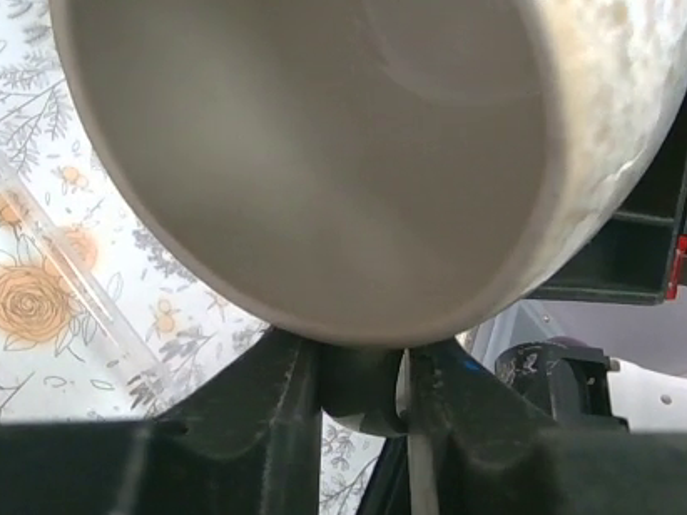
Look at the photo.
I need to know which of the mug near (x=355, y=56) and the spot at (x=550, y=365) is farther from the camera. It would be the spot at (x=550, y=365).
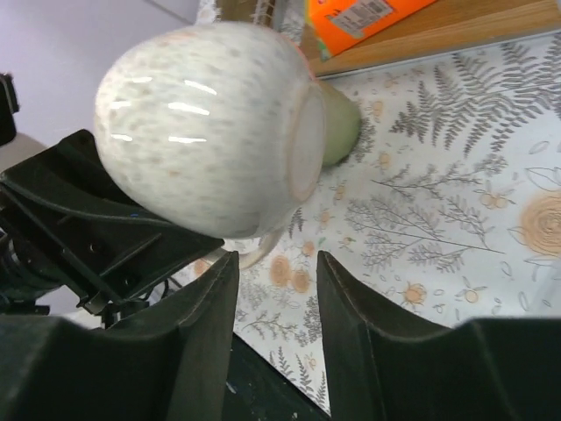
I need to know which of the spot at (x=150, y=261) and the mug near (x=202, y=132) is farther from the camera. It would be the spot at (x=150, y=261).
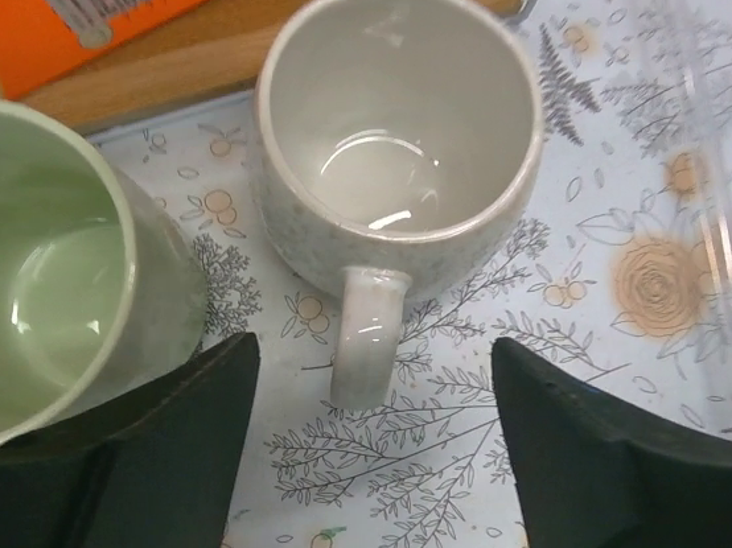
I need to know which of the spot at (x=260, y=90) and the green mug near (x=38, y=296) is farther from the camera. It would be the green mug near (x=38, y=296).
